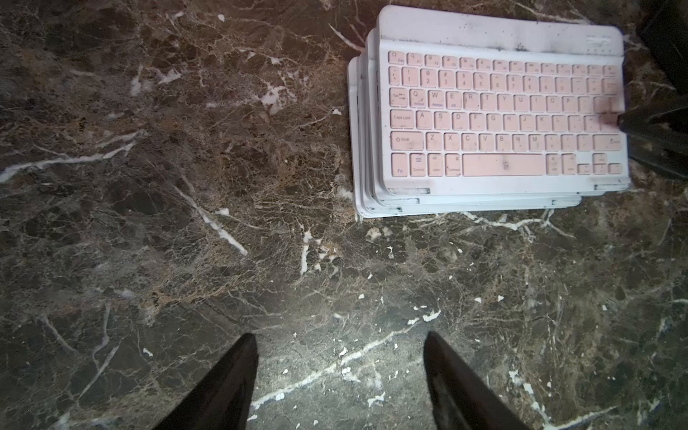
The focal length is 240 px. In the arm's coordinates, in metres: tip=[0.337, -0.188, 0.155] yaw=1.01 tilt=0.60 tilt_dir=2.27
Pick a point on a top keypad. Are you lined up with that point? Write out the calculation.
Top keypad: at (502, 115)
Spot straight below the gripper: (307, 279)
Error right in the picture: about 0.180 m
Error up in the picture: about 0.146 m
Picture right, in the arm's axes = (cos(yaw), sin(yaw)) = (cos(1.01), sin(1.01)) = (0.532, 0.847)
Picture up, in the arm's axes = (-sin(yaw), cos(yaw)) = (-0.847, 0.532)
Move = error right * picture right + error up * picture up = 0.180 * (0.532, 0.847) + 0.146 * (-0.847, 0.532) = (-0.028, 0.230) m
Goal = tip + move = (0.337, -0.188) + (-0.028, 0.230) = (0.309, 0.042) m
Length of the move = sqrt((-0.028)^2 + 0.230^2) = 0.232 m
Lined up (within 0.02 m)? 0.232 >= 0.02, so no
